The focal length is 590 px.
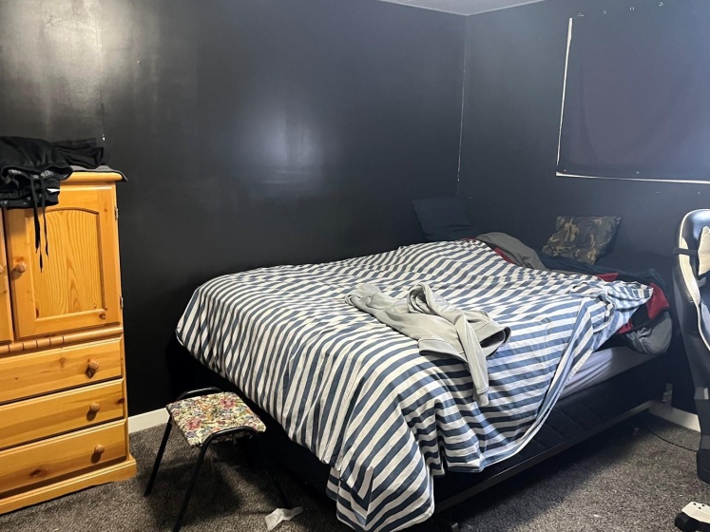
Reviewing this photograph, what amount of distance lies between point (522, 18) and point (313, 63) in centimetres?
131

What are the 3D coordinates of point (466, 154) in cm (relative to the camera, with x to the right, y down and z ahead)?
(72, -73, 388)

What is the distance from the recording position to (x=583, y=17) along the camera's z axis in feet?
10.6

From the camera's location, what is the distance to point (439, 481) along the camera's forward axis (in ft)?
6.43

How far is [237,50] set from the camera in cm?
289

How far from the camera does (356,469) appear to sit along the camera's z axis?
1764 millimetres

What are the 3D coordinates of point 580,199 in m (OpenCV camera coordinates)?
(1.26, -0.37, 3.35)

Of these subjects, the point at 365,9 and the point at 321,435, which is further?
the point at 365,9

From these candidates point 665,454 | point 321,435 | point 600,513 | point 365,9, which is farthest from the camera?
point 365,9

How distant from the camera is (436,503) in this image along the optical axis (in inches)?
78.0

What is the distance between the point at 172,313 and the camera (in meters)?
2.90

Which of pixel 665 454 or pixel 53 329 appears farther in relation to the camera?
pixel 665 454

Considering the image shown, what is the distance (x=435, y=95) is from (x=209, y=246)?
5.73ft

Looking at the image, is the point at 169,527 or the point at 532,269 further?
the point at 532,269

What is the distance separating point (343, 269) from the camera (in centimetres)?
322

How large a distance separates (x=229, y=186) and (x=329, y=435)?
155cm

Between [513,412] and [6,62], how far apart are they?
7.67 feet

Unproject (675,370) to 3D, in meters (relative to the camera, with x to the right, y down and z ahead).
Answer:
(1.61, 0.52, 3.02)

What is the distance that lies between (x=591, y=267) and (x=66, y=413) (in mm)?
2461

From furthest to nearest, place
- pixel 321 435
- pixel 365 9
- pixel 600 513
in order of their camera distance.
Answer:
pixel 365 9 → pixel 600 513 → pixel 321 435

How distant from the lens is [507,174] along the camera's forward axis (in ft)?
12.0

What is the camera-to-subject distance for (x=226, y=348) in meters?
2.51

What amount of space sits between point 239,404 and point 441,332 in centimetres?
81
